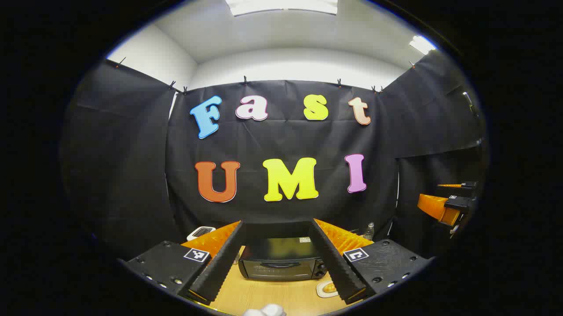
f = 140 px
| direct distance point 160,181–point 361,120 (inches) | 56.4 |
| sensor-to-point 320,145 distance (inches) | 32.5 |
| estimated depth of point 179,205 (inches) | 27.9 |
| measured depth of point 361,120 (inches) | 33.7 |
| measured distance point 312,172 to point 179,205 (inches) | 35.2 |
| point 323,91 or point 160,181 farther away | point 323,91 |
